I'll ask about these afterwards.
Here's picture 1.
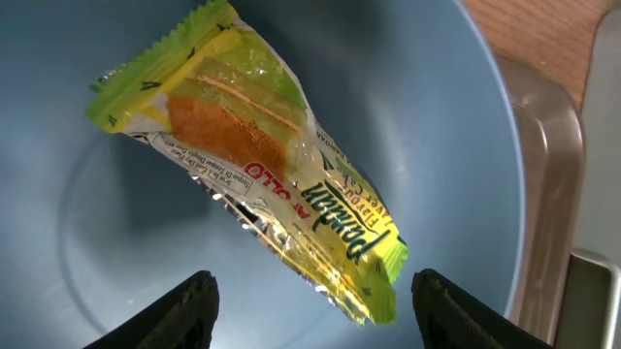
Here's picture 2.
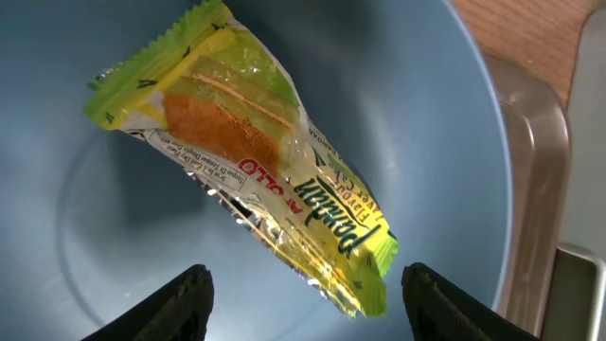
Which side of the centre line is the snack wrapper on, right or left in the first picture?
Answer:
left
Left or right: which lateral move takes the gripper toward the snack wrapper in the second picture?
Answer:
left
